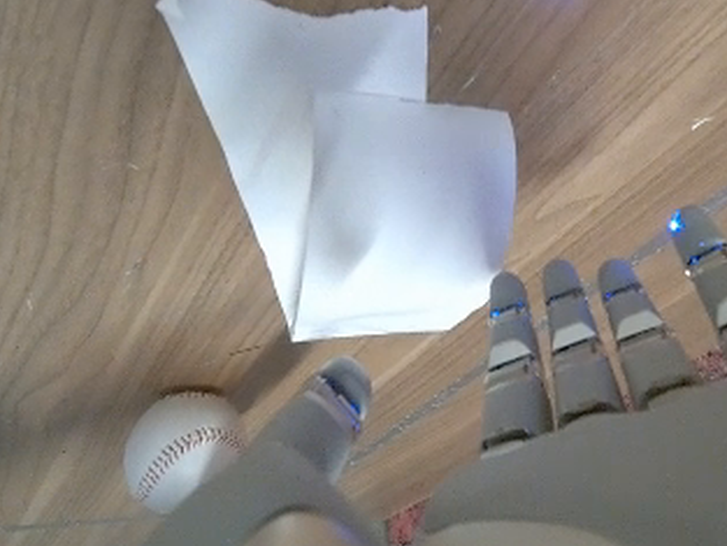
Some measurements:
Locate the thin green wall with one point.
I'd need a view that shows the thin green wall, and this one doesn't.
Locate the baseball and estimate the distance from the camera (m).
column 186, row 449, 0.35 m
